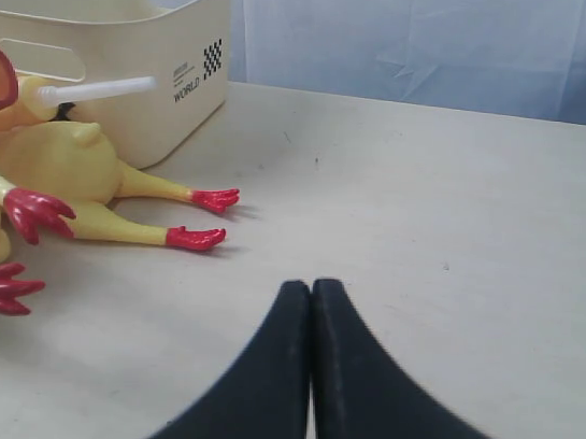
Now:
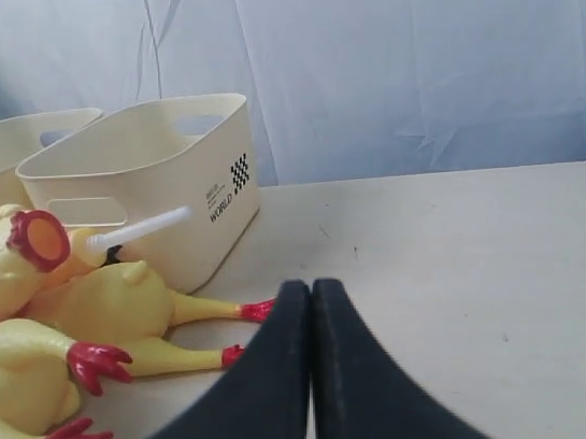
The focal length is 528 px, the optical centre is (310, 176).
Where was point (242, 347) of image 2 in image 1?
[187, 230]
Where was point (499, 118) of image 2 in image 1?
[482, 63]
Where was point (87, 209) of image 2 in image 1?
[42, 56]
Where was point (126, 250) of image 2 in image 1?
[78, 110]
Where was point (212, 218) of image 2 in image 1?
[176, 98]
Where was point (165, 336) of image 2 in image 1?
[109, 204]
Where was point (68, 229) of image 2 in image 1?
[18, 74]
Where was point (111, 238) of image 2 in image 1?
[64, 93]
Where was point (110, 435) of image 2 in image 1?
[41, 284]
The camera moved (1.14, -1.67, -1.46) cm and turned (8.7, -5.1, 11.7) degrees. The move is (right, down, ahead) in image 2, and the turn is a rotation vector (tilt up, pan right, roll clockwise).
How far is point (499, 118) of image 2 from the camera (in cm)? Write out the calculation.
In image 1: (482, 63)
Lens distortion: small
With the camera's turn undone = (482, 63) rotated by (-8.7, 5.1, -11.7) degrees = (511, 105)
Parallax in y = 105 - 118 = -13 px
Pixels from centre = 105 - 176 = -71 px
Depth = (focal length × move down - pixels from centre × move ahead) / parallax = (528 × (-1.67) - (-71) × (-1.46)) / (-13) = (-881.76 - 103.66) / (-13) = -985.42 / (-13) = 75.8 cm
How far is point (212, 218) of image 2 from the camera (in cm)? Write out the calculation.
In image 1: (176, 98)
Lens distortion: small
With the camera's turn undone = (176, 98) rotated by (-8.7, 5.1, -11.7) degrees = (221, 202)
Parallax in y = 202 - 218 = -16 px
Pixels from centre = 202 - 176 = 26 px
Depth = (focal length × move down - pixels from centre × move ahead) / parallax = (528 × (-1.67) - 26 × (-1.46)) / (-16) = (-881.76 - (-37.96)) / (-16) = -843.8 / (-16) = 52.7 cm
